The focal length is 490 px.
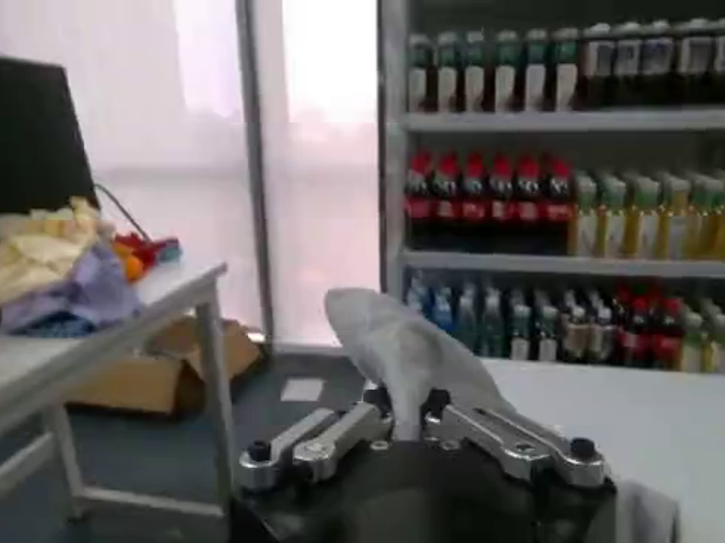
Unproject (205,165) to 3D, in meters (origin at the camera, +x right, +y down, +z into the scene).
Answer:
(-0.661, -0.446, 2.086)

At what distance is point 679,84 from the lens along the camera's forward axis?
1.147m

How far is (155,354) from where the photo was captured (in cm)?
211.9

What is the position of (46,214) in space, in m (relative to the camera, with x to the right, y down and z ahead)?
(-0.536, -0.096, 0.838)

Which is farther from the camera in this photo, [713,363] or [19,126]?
[713,363]

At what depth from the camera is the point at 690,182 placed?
120.0cm

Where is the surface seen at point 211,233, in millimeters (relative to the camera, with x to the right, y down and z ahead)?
(-661, -164, 2163)

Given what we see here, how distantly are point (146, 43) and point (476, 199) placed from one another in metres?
1.561

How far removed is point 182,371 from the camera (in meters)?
1.812

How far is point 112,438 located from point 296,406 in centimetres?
64.9

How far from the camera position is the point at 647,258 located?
1.214m

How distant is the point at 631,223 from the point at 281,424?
132.5cm

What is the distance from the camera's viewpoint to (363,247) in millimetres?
2034

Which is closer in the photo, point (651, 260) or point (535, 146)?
point (651, 260)

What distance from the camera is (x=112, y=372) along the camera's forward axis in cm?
182.9

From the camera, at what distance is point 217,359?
1093 millimetres

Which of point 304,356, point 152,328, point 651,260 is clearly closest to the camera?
point 152,328

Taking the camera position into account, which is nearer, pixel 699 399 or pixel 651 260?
pixel 699 399

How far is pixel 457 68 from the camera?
1236mm

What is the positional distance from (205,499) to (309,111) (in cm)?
141.7

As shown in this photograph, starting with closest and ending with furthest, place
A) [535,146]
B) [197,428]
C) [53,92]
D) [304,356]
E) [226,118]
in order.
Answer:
[53,92], [535,146], [197,428], [226,118], [304,356]

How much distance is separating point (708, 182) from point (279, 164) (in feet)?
4.840

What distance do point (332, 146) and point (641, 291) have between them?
1.219 m
